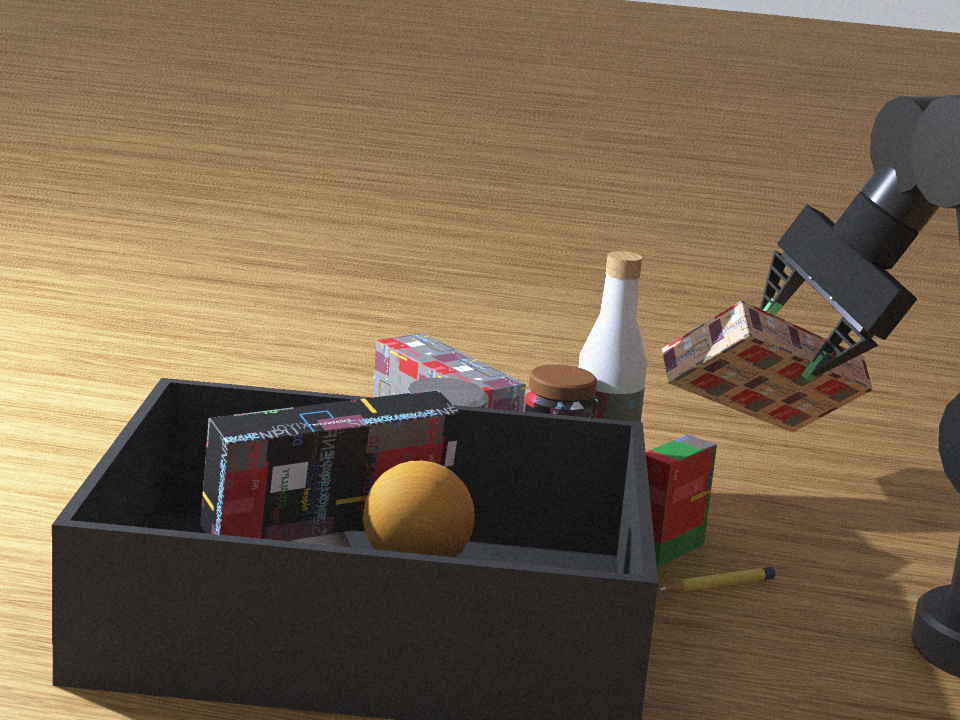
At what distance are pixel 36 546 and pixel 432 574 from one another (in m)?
0.406

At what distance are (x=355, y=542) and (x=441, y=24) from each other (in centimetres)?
342.8

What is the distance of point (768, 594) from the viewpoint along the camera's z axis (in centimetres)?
135.4

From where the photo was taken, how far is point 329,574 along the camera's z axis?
1094 mm

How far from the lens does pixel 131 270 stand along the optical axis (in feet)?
6.878

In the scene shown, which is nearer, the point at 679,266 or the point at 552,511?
the point at 552,511

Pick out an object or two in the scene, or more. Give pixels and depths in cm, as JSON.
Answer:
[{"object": "box", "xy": [680, 495], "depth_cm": 138.2}]

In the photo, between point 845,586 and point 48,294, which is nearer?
point 845,586

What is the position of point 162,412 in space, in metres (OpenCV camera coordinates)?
(-0.258, 0.043, 1.353)

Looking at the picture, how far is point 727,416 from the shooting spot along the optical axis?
1753 mm

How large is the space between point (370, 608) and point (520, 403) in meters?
0.459

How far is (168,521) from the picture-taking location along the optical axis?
4.562 ft

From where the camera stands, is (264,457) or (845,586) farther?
(845,586)

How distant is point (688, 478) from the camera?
1.384m

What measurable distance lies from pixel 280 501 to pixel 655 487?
33.6 cm

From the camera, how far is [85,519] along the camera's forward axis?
3.751 ft

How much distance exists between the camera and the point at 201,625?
3.647ft

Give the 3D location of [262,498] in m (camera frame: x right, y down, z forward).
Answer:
(-0.155, 0.099, 1.188)
